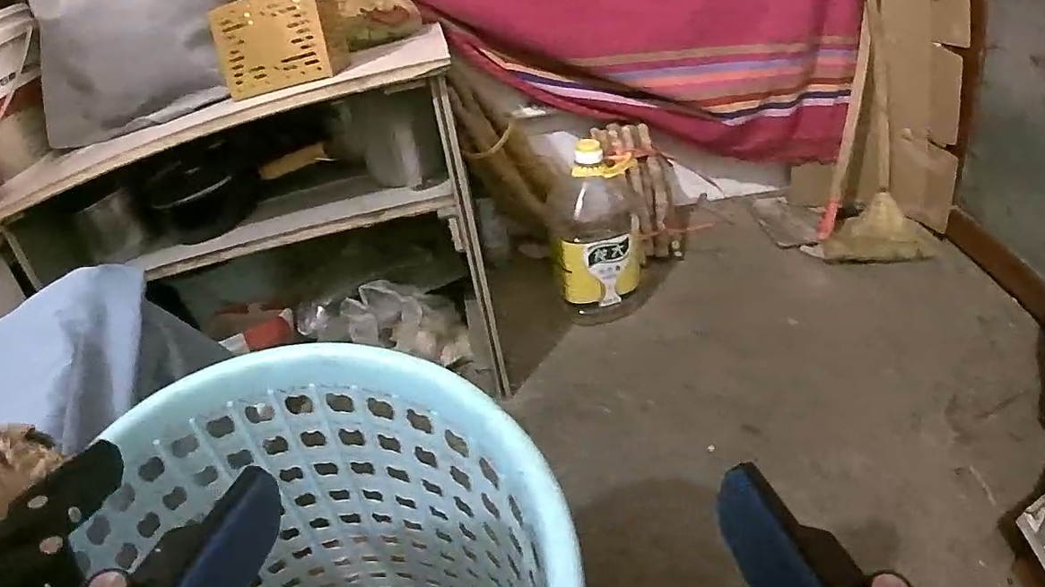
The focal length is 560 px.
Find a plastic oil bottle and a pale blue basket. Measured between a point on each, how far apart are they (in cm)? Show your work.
Plastic oil bottle: at (591, 216), depth: about 94.1 cm
Pale blue basket: at (416, 495), depth: about 29.5 cm
Difference across the image: about 34.7 cm
Depth difference = 94.1 - 29.5 = 64.6 cm
Total distance = sqrt(difference across the image^2 + depth difference^2) = sqrt(34.7^2 + 64.6^2) = 73.3 cm
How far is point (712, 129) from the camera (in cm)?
109.4
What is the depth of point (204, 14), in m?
0.587
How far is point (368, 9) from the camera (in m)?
0.710
